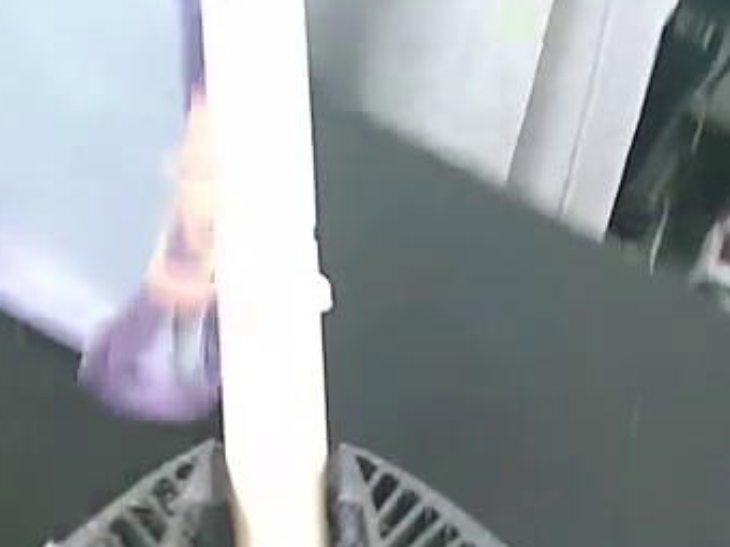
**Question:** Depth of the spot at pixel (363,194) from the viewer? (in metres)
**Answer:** 0.472 m, roughly.

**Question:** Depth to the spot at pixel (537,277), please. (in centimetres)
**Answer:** Looks like 45.4 cm.

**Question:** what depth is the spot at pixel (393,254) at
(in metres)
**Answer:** It's 0.441 m away.

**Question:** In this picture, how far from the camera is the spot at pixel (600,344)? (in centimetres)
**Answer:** About 42.7 cm from the camera.

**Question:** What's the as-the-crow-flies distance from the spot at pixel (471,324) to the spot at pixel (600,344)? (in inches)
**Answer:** ~2.4 in

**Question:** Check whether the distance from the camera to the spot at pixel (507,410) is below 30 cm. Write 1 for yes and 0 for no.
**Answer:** 0

